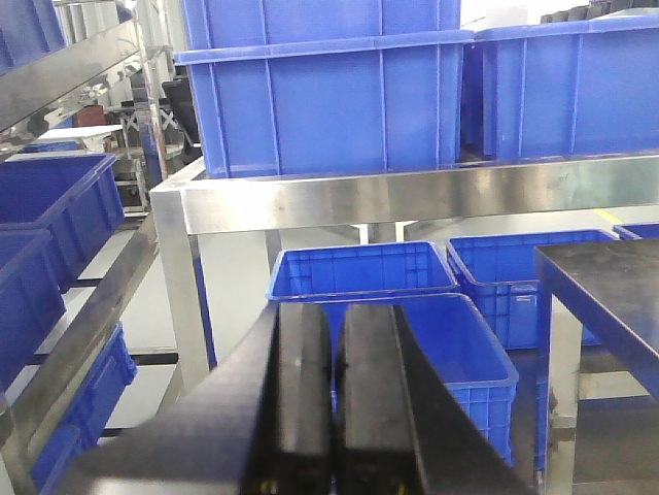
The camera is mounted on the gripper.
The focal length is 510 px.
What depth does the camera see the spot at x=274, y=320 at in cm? About 10.6cm.
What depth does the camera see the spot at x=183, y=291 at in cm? About 63.1cm.
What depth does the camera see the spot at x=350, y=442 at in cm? About 7.3cm.
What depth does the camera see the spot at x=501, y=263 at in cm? About 138.2cm.
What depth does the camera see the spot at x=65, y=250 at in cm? About 100.7cm.
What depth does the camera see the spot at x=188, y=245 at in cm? About 61.6cm.
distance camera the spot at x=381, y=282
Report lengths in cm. About 138.3cm.
